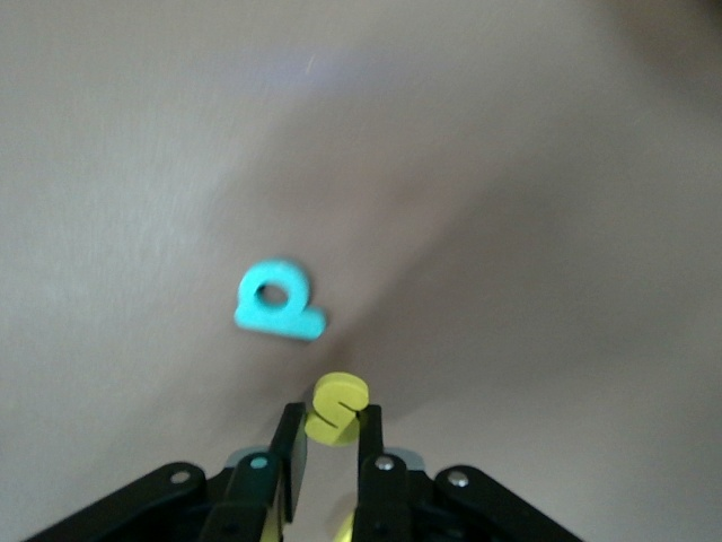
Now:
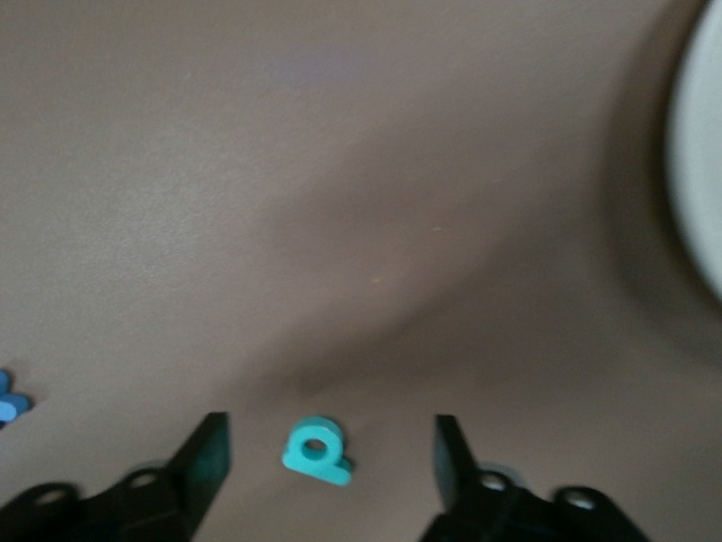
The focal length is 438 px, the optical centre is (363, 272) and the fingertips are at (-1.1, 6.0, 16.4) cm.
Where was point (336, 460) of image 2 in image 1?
[302, 306]
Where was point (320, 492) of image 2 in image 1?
[284, 351]
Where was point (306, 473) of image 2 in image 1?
[265, 328]
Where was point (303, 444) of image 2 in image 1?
[260, 292]
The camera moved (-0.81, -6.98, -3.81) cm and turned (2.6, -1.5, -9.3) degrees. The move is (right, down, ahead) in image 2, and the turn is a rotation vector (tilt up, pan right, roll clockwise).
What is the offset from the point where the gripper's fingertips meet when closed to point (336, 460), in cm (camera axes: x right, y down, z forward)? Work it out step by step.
Match in image 1: (302, 306)
Lens distortion: small
Corrected for the turn = (302, 306) rotated by (-2.6, 1.5, 9.3) degrees = (307, 316)
Parallax in y = 316 - 460 = -144 px
Pixels from centre = 316 - 272 = 44 px
Depth = (focal length × move down - pixels from centre × move ahead) / parallax = (438 × (-6.98) - 44 × (-3.81)) / (-144) = (-3057.24 - (-167.64)) / (-144) = -2889.6 / (-144) = 20.1 cm
Right of the camera = (x - centre x) × depth / focal length = (336 - 363) × 20.1 / 438 = -1.2 cm
Down from the camera = (y - centre y) × depth / focal length = (460 - 272) × 20.1 / 438 = 8.6 cm
Offset = (right, down, depth) - fingertips = (-1.2, 8.6, 20.1) - (-1.1, 6.0, 16.4) = (-0.1, 2.6, 3.7) cm
Is that point where the fingertips would close? no
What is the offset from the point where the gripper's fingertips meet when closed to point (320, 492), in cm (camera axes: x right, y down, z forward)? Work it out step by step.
Match in image 1: (284, 351)
Lens distortion: small
Corrected for the turn = (284, 351) rotated by (-2.6, 1.5, 9.3) degrees = (282, 358)
Parallax in y = 358 - 492 = -134 px
Pixels from centre = 358 - 272 = 86 px
Depth = (focal length × move down - pixels from centre × move ahead) / parallax = (438 × (-6.98) - 86 × (-3.81)) / (-134) = (-3057.24 - (-327.66)) / (-134) = -2729.58 / (-134) = 20.4 cm
Right of the camera = (x - centre x) × depth / focal length = (320 - 363) × 20.4 / 438 = -2.0 cm
Down from the camera = (y - centre y) × depth / focal length = (492 - 272) × 20.4 / 438 = 10.2 cm
Offset = (right, down, depth) - fingertips = (-2.0, 10.2, 20.4) - (-1.1, 6.0, 16.4) = (-0.9, 4.2, 4.0) cm
Is that point where the fingertips would close? no
